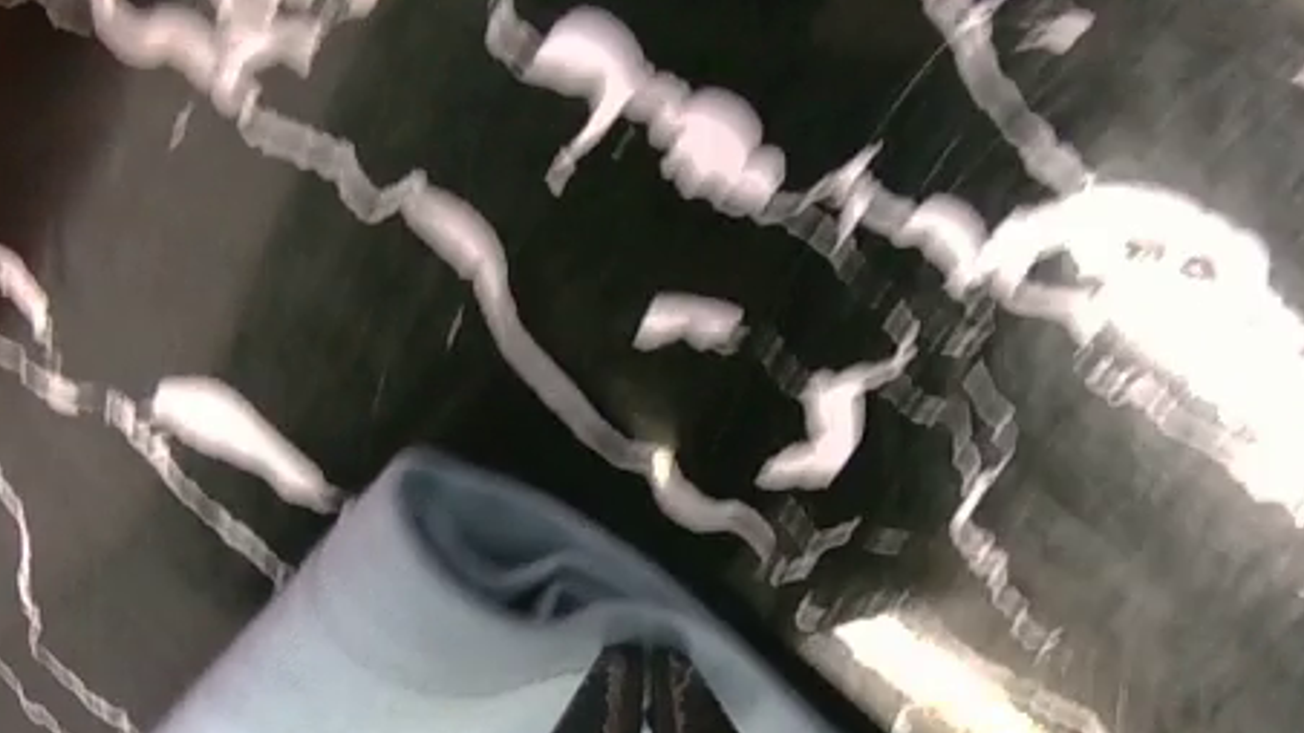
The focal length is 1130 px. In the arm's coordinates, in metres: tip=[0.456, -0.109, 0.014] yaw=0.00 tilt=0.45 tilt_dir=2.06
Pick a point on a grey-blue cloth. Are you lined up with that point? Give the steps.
Grey-blue cloth: at (431, 639)
Where the gripper would land: (644, 676)
Offset right in the picture: about -0.029 m
Offset up in the picture: about 0.004 m
Picture right, in the arm's axes = (cos(yaw), sin(yaw)) = (cos(0.00), sin(0.00)) = (1.000, 0.000)
Picture up, in the arm's axes = (-sin(yaw), cos(yaw)) = (0.000, 1.000)
Move = offset right * picture right + offset up * picture up = -0.029 * (1.000, 0.000) + 0.004 * (0.000, 1.000) = (-0.029, 0.004) m
New position = tip + move = (0.456, -0.109) + (-0.029, 0.004) = (0.427, -0.105) m
Distance to move = sqrt((-0.029)^2 + 0.004^2) = 0.029 m
Lined up (within 0.02 m)? 0.029 >= 0.02, so no
